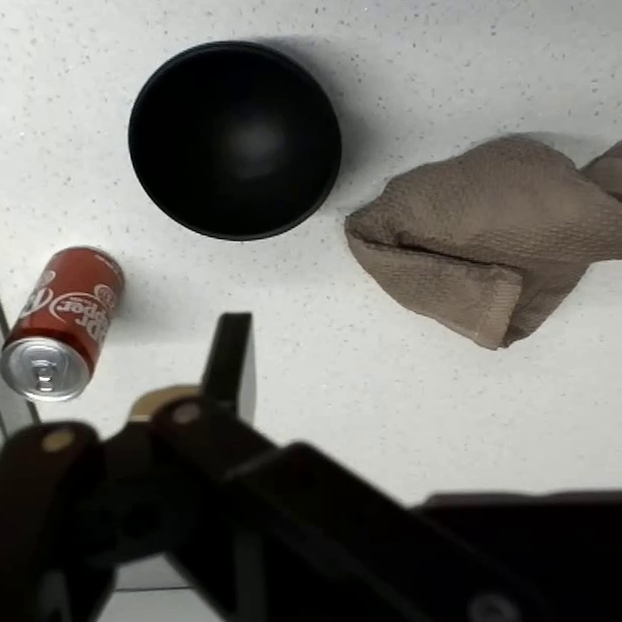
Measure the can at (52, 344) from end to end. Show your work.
Physical size ≈ 11.1 cm
Opposite edges: (33, 400), (88, 248)
Size in pixels = √((88 - 33)² + (400 - 248)²) = 162 px
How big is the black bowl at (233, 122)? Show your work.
Physical size ≈ 12.2 cm
Opposite edges: (130, 141), (340, 141)
Size in pixels = 340 - 130 = 210 px
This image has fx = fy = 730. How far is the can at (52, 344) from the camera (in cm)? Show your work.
Depth = focal length × physical size / size in pixels = 730 × 11.1 / 162 = 50.0 cm
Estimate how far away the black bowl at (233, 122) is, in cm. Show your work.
Depth = focal length × physical size / size in pixels = 730 × 12.2 / 210 = 42.4 cm
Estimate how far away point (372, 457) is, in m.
0.647
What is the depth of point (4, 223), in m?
0.518
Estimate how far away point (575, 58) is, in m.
0.448
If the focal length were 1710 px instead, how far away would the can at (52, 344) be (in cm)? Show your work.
Depth = focal length × physical size / size in pixels = 1710 × 11.1 / 162 = 117.2 cm
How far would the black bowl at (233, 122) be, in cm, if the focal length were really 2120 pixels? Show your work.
Depth = focal length × physical size / size in pixels = 2120 × 12.2 / 210 = 123.2 cm
